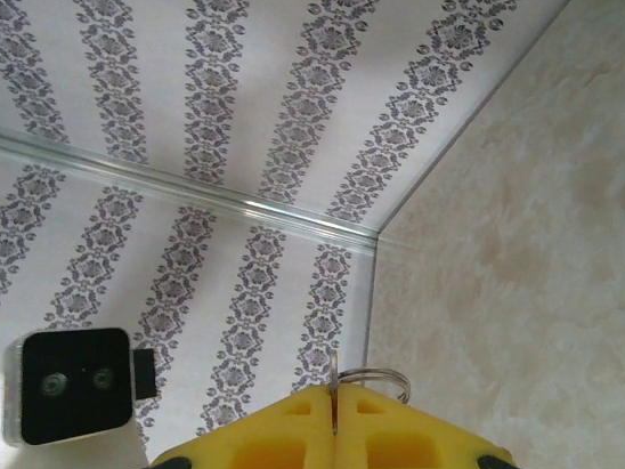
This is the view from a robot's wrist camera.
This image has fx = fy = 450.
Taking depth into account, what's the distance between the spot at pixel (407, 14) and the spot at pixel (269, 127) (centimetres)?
27.1 centimetres
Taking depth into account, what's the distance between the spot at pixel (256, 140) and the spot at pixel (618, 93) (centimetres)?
50.2 centimetres
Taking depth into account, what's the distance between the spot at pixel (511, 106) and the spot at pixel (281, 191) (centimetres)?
44.3 centimetres
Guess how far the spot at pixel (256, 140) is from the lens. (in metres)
0.712 metres
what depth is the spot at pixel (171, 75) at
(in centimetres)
62.5 centimetres
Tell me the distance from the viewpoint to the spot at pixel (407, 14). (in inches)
18.9 inches
